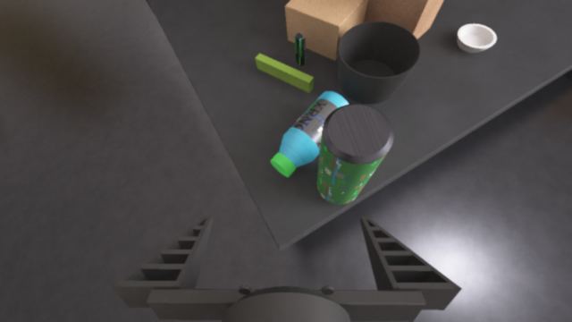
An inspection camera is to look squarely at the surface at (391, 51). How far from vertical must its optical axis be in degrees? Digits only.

81

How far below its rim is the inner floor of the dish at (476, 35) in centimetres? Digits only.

1.2

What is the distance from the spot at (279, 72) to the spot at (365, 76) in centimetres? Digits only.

13.6

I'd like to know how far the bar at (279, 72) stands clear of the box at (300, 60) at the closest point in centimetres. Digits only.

2.6

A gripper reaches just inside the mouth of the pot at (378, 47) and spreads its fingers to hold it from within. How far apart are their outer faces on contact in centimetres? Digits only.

10.0

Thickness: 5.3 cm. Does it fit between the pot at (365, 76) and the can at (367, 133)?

yes

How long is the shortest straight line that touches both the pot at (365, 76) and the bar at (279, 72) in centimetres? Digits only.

3.6

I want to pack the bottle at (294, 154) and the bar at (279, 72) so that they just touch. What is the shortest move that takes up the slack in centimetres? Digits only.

3.4

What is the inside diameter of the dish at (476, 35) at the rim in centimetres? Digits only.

4.6

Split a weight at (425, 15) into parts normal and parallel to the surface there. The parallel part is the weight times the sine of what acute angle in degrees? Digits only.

89

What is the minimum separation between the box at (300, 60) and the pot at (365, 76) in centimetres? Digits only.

5.3

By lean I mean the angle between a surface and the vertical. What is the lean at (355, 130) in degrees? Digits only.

90

